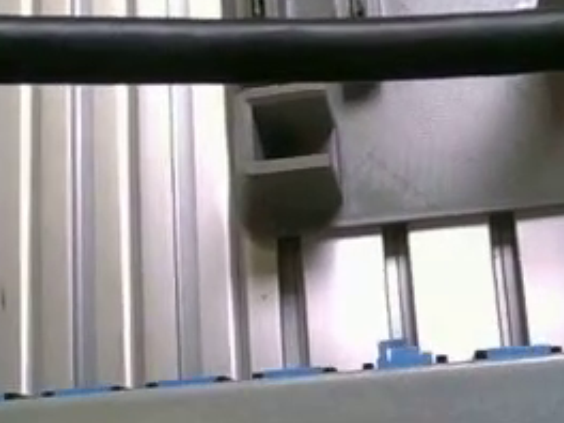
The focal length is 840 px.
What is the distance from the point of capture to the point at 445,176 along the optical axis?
30.6 centimetres

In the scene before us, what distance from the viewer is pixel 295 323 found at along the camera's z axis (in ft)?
1.004

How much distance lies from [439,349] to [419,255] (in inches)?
1.38

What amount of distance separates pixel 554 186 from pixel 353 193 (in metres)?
0.073

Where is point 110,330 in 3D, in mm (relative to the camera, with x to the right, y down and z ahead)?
(-63, 44, 314)

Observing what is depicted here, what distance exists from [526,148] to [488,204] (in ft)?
0.082

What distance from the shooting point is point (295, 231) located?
0.313m

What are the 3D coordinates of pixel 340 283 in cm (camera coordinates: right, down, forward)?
(2.2, 2.6, 30.6)

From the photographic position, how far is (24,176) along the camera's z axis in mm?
339

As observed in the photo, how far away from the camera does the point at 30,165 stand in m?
0.340

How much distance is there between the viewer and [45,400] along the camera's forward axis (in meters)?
0.133

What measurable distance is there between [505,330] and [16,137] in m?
0.203

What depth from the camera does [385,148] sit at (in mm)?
312

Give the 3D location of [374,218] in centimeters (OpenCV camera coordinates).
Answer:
(3.4, 0.3, 30.6)

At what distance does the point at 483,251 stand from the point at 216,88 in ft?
0.398

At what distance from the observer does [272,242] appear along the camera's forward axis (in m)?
0.315

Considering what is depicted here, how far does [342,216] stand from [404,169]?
0.029 meters

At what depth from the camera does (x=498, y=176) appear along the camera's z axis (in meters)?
0.303
